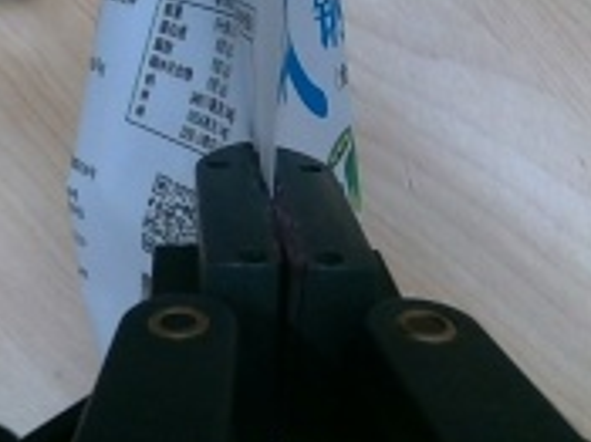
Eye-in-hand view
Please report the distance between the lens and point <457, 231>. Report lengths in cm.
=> 24.5
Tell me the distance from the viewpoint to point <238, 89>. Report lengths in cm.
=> 13.1
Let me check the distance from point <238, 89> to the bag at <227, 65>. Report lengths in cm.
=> 0.7
